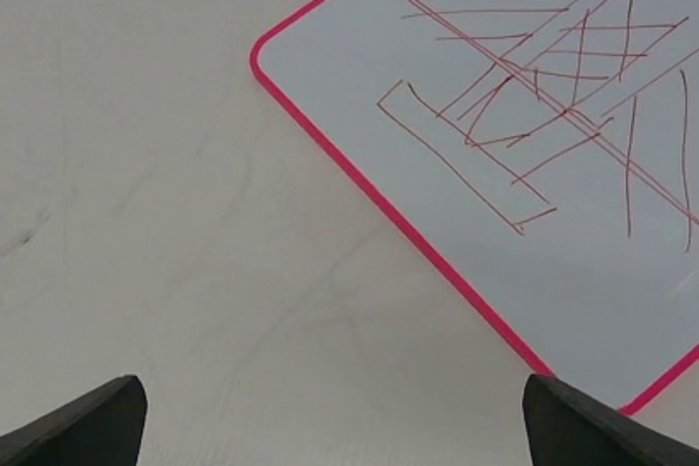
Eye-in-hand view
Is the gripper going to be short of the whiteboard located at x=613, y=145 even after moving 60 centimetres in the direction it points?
No
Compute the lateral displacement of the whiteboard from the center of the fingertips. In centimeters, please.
right 17
